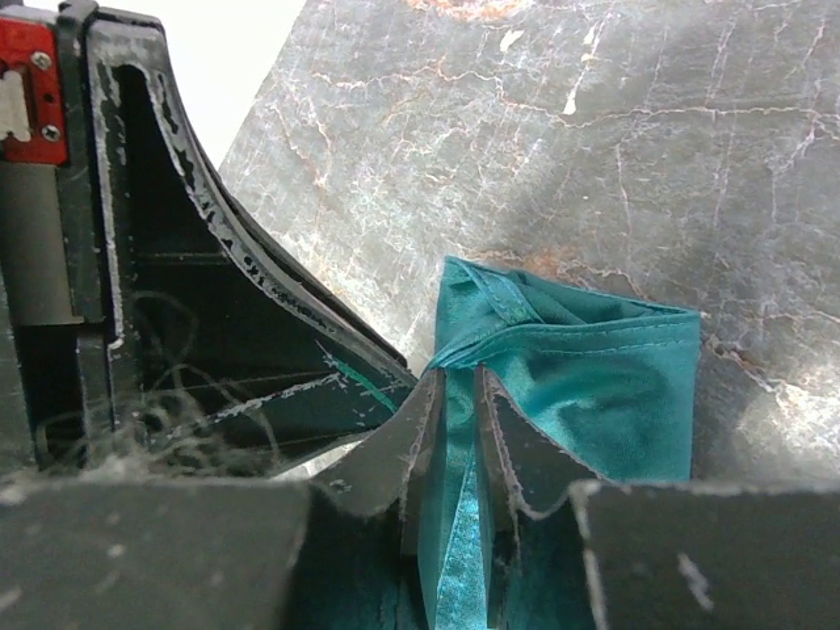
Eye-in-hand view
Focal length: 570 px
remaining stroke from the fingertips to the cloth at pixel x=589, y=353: 0.6 cm
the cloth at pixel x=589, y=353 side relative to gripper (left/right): Right
